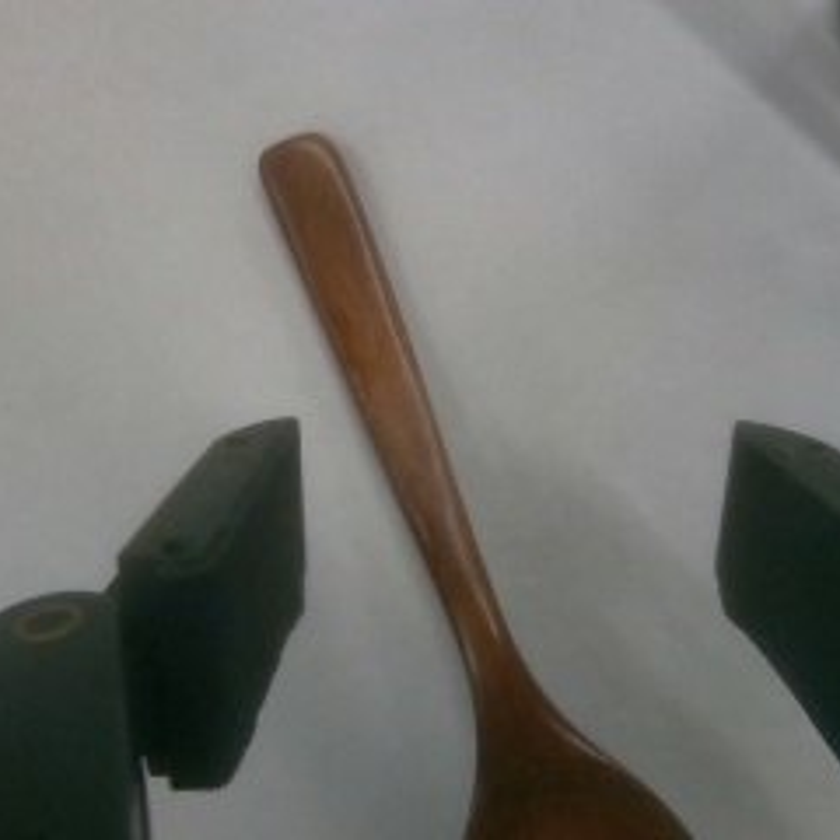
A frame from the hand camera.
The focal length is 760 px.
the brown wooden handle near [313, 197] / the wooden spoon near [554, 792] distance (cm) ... 11.4
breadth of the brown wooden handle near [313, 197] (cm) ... 1.2
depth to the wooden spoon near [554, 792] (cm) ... 12.9
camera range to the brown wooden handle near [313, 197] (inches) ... 5.6
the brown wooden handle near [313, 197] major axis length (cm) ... 10.4
